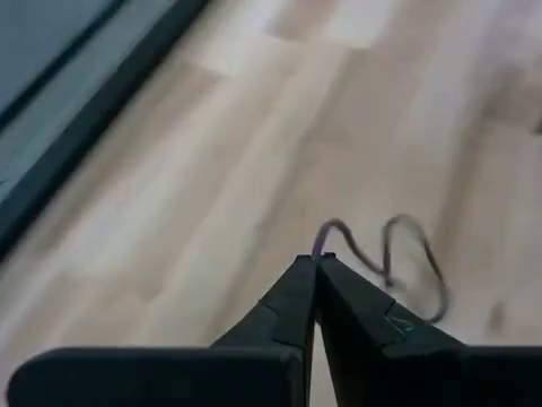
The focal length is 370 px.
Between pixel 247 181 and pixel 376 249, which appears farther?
pixel 247 181

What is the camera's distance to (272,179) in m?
0.241

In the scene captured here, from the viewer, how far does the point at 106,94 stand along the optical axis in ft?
0.856

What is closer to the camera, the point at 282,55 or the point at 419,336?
the point at 419,336

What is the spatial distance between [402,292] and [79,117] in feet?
0.784

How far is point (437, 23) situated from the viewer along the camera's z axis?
0.289 metres

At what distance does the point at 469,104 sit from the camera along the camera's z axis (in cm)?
25.5

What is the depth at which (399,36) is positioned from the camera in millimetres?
285

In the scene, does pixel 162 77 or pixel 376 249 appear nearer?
pixel 376 249

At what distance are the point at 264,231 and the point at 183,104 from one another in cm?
11.6

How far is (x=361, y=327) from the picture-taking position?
2.50 inches

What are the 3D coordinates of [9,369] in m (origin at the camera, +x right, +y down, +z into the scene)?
(-0.144, 0.092, 0.204)

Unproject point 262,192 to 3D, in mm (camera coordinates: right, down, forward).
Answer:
(-5, -7, 238)

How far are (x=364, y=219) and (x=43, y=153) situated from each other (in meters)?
0.213

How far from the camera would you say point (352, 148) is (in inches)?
9.72

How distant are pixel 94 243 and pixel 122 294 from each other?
0.129ft

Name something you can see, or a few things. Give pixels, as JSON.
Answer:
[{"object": "dark rubber band", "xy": [409, 266]}]

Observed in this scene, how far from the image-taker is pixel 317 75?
274 millimetres
